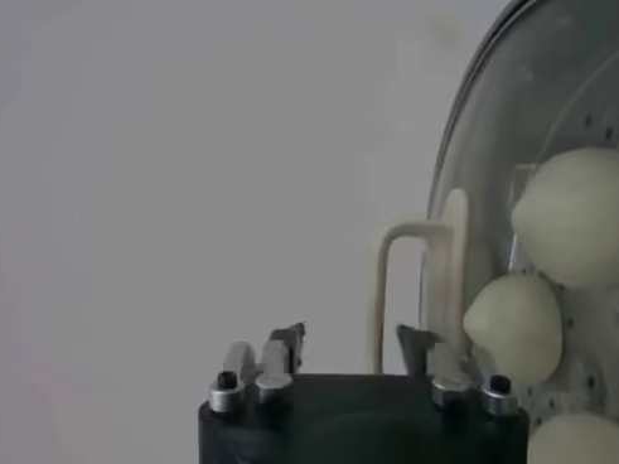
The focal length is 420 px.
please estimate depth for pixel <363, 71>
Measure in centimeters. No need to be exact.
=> 58 cm
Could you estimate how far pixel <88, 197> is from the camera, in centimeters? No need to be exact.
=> 61 cm
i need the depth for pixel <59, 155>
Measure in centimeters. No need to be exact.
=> 62 cm
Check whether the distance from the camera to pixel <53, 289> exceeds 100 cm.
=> No
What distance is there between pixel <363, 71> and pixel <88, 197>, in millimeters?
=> 428 mm
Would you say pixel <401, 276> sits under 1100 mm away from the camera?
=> Yes
